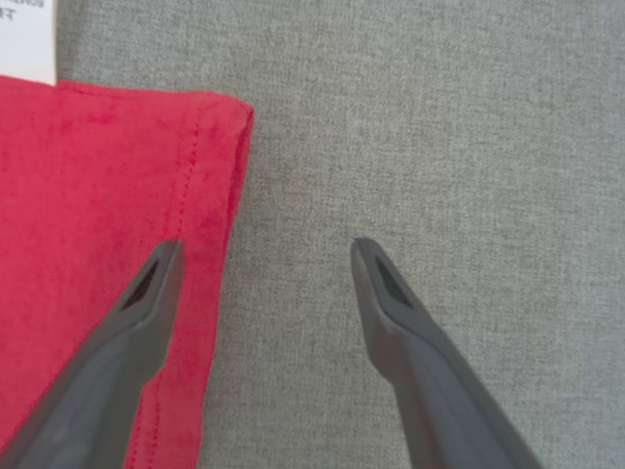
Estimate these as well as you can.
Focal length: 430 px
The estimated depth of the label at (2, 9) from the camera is 0.095 meters.
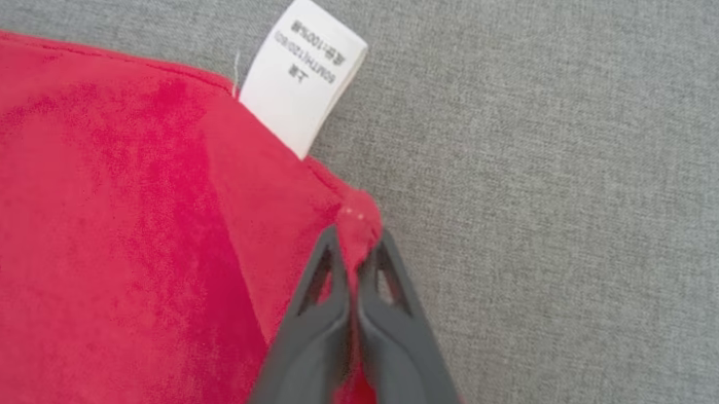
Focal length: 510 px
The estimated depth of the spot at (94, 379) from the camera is 0.137 meters.
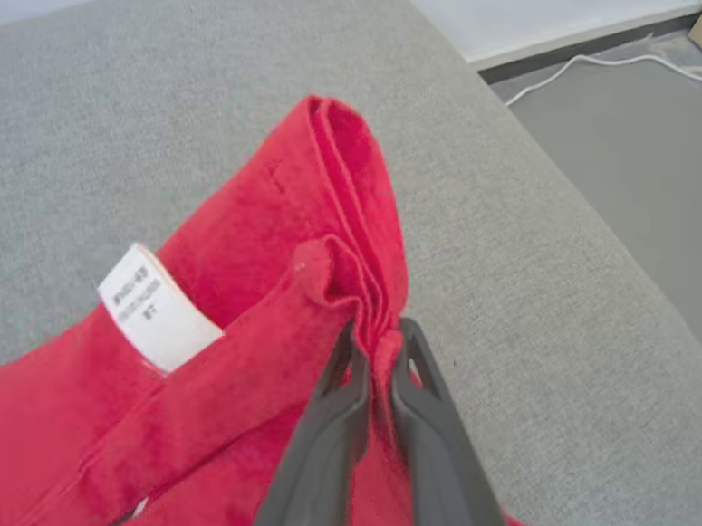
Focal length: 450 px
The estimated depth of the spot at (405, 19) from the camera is 0.341 meters.
